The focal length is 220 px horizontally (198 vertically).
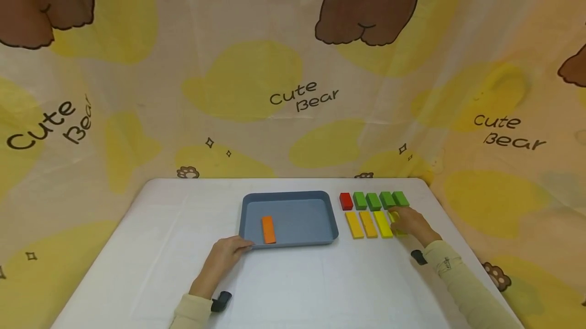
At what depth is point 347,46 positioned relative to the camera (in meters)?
0.493

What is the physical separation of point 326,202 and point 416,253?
0.287m

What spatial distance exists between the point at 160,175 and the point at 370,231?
2.350 ft

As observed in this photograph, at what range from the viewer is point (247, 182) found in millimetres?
762

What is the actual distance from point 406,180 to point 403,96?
1.217 ft

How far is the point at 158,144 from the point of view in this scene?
65.5 centimetres

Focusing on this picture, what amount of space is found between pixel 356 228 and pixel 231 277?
36.8 centimetres

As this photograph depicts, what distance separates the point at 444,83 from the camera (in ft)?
1.925

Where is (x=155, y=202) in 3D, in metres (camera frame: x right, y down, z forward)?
(-0.442, 0.134, 0.680)

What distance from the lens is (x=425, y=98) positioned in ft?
2.018

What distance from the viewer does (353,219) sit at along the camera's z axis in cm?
66.6

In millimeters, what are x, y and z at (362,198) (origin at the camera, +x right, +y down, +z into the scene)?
(219, 126, 714)

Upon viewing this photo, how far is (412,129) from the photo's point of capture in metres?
0.687

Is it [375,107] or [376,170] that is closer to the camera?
[375,107]

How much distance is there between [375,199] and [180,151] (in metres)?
0.654

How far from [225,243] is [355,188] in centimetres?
46.0

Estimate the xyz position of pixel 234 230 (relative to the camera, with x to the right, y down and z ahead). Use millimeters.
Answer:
(-180, 217, 633)

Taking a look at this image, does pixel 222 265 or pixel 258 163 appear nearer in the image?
pixel 222 265

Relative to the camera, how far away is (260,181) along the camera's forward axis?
0.779 metres

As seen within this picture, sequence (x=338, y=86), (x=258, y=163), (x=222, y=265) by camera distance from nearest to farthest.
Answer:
(x=222, y=265) < (x=338, y=86) < (x=258, y=163)

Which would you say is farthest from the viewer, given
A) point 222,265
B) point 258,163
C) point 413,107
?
point 258,163

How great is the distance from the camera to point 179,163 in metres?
0.722

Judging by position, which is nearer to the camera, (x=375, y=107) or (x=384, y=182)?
(x=375, y=107)
